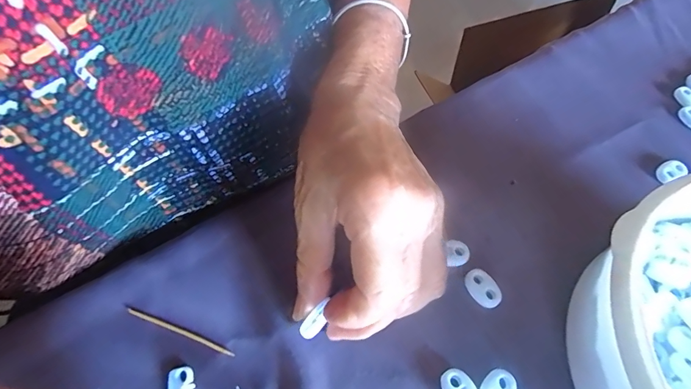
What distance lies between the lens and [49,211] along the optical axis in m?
0.190

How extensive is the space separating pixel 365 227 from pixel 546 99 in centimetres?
21.3

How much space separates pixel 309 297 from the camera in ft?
0.649

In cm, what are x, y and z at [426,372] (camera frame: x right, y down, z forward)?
(4.2, 9.1, 20.6)

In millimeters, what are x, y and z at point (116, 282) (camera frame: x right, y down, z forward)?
(-123, 48, 228)

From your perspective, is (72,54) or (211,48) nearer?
(72,54)

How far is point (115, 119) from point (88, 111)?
0.045 feet

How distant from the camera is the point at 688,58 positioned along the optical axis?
318mm

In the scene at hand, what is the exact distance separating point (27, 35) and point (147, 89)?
4.7 centimetres

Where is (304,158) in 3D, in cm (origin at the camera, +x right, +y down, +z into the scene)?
(-1.9, -1.7, 19.7)

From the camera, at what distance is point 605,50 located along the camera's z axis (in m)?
0.318

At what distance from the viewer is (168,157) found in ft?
0.716

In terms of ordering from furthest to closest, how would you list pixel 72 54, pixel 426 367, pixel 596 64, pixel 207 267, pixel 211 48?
pixel 596 64
pixel 207 267
pixel 426 367
pixel 211 48
pixel 72 54

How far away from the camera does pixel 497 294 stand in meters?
0.219

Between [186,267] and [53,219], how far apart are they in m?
0.065

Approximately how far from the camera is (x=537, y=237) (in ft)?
0.783

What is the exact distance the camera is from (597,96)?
29.6 cm

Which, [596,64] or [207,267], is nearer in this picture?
[207,267]

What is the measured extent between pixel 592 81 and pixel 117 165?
32.8 cm

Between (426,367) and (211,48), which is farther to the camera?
(426,367)

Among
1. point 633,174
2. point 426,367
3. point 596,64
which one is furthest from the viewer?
point 596,64

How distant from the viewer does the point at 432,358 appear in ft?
0.683

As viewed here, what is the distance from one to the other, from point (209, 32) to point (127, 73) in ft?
0.125
